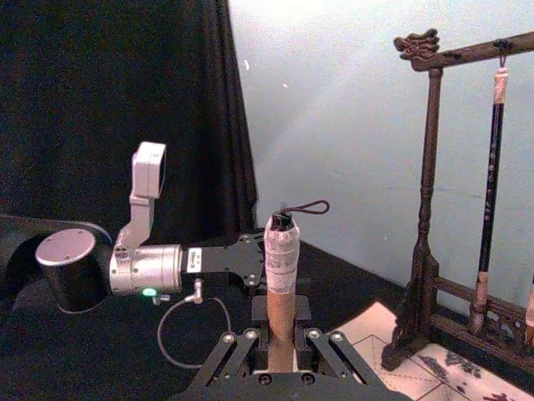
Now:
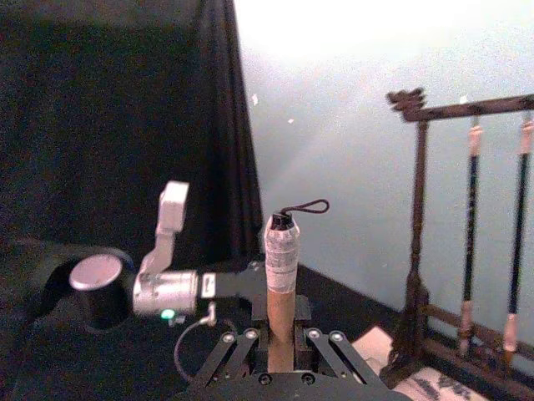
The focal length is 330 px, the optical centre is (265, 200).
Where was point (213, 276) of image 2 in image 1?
[199, 250]
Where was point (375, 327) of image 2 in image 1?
[377, 303]
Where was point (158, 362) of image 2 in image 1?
[140, 342]
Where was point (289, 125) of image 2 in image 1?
[284, 90]
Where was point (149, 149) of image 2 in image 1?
[134, 118]
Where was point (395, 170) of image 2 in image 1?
[400, 130]
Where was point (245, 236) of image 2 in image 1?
[239, 211]
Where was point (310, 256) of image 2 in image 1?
[307, 230]
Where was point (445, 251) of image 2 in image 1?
[455, 219]
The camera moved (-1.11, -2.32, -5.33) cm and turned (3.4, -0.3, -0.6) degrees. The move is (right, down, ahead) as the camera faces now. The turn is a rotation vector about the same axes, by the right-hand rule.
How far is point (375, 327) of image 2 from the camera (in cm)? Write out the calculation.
In image 1: (377, 303)
Lens distortion: small
With the camera's turn undone = (377, 303) rotated by (-3.4, 0.3, 0.6) degrees = (380, 326)
Disparity in x = 380 - 375 = 5 px, too small to triangulate
Depth ≈ 54.6 cm
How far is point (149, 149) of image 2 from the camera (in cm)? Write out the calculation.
In image 1: (134, 118)
Lens distortion: small
With the camera's turn undone = (134, 118) rotated by (-3.4, 0.3, 0.6) degrees = (138, 137)
Disparity in y = 137 - 149 = -12 px
Pixels from centre = 137 - 200 = -63 px
Depth = (focal length · move down - pixels from centre · move ahead) / disparity = (330 · (-2.32) - (-63) · (-5.33)) / (-12) = (-765.6 - 335.79) / (-12) = -1101.39 / (-12) = 91.8 cm
